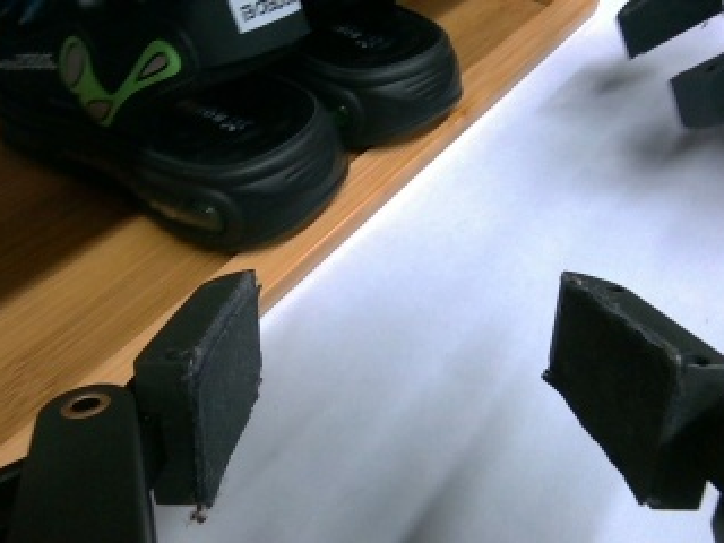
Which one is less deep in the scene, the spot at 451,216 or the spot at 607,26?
Closer: the spot at 451,216
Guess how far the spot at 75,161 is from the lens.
I'd estimate 193 mm.
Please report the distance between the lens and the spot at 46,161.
Somewhere near 204 mm.
